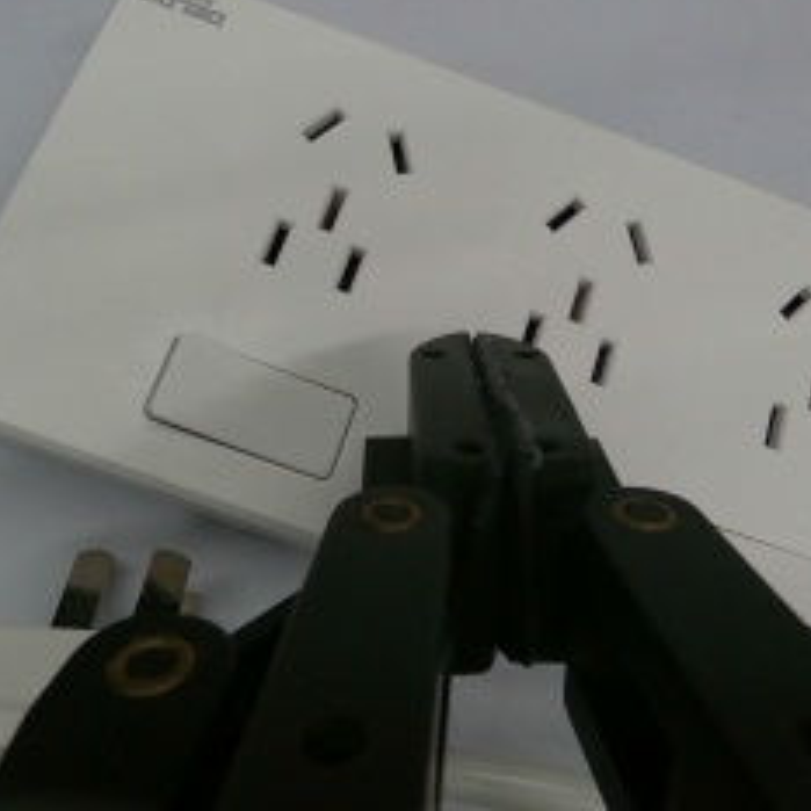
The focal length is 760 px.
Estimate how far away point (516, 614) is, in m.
0.08
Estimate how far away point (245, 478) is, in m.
0.11
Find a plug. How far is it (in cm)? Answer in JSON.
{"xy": [8, 659], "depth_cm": 9.7}
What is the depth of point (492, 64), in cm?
16.4
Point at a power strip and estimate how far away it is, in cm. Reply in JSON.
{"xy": [294, 207], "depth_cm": 12.4}
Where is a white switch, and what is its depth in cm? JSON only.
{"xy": [227, 398], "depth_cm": 11.4}
